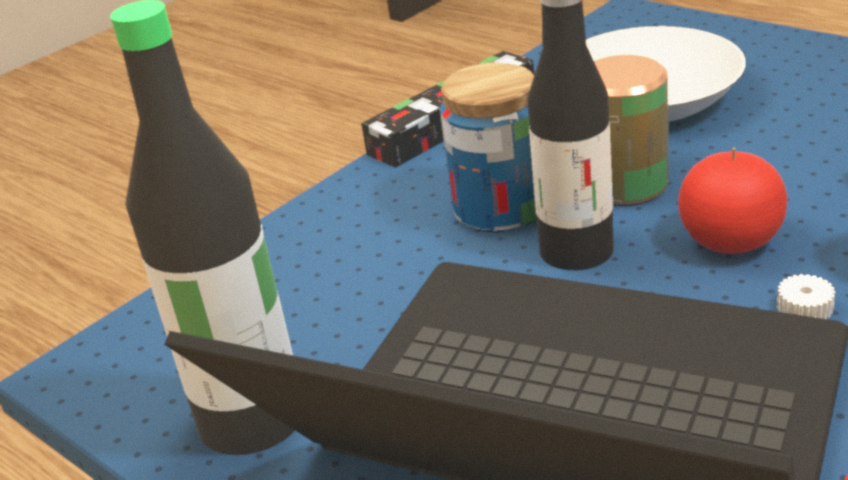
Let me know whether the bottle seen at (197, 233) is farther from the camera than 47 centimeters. Yes.
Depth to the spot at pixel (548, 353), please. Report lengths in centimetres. 76.9 centimeters.
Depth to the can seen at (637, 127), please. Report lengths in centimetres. 89.4 centimeters.
